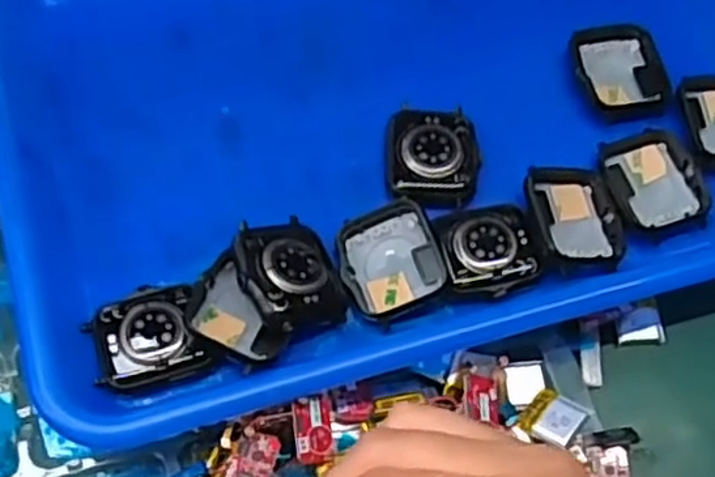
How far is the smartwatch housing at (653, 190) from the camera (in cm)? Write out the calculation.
Edge pixels: (637, 135), (675, 231)
True size ≈ 4.2 cm
Size in pixels = √((675 − 637)² + (231 − 135)²) = 103 px
Focal length ≈ 820 px
Depth = focal length × true size ÷ size in pixels = 820 × 4.2 ÷ 103 = 33.4 cm
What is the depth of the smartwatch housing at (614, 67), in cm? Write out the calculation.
Edge pixels: (607, 25), (631, 118)
True size ≈ 4.1 cm
Size in pixels = √((631 − 607)² + (118 − 25)²) = 96 px
Depth = focal length × true size ÷ size in pixels = 820 × 4.1 ÷ 96 = 35.0 cm
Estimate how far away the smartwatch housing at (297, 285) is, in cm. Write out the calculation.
Edge pixels: (270, 225), (312, 334)
True size ≈ 4.3 cm
Size in pixels = √((312 − 270)² + (334 − 225)²) = 117 px
Depth = focal length × true size ÷ size in pixels = 820 × 4.3 ÷ 117 = 30.1 cm
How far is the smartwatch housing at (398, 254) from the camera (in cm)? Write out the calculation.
Edge pixels: (371, 212), (414, 311)
True size ≈ 4.1 cm
Size in pixels = √((414 − 371)² + (311 − 212)²) = 108 px
Depth = focal length × true size ÷ size in pixels = 820 × 4.1 ÷ 108 = 31.1 cm
